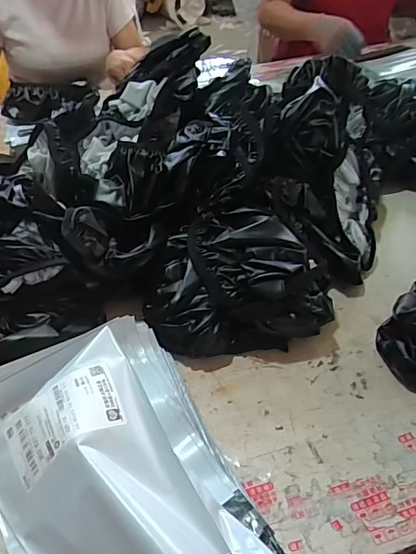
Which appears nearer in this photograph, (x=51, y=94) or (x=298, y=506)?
(x=298, y=506)

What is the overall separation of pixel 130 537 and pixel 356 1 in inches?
60.17

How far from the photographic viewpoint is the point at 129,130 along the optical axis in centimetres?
77.9

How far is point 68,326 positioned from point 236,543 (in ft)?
1.025

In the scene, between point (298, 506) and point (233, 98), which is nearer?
point (298, 506)

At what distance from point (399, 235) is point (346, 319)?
0.203m

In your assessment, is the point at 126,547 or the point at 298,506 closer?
the point at 126,547

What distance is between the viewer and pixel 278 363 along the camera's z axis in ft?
1.940

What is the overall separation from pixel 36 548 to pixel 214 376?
10.54 inches

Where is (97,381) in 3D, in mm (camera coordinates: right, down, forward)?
(-110, 104, 451)

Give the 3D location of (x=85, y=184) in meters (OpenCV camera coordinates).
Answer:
(-0.206, -0.155, 0.781)

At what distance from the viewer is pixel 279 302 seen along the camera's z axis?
0.559 meters

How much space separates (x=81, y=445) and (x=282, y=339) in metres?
0.295

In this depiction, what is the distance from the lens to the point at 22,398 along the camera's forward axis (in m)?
0.483

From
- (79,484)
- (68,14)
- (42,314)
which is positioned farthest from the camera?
(68,14)

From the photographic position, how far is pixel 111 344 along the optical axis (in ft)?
1.609

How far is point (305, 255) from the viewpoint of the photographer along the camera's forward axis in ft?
2.013

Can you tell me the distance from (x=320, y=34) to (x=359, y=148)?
0.679 meters

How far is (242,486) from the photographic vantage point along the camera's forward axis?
47.2cm

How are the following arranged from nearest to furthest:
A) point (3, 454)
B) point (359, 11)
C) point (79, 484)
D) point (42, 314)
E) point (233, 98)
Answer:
point (79, 484) → point (3, 454) → point (42, 314) → point (233, 98) → point (359, 11)

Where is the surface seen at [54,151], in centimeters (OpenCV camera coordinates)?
(-23.5, -19.2, 71.4)

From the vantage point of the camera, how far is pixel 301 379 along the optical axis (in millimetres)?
572

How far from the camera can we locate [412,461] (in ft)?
1.611
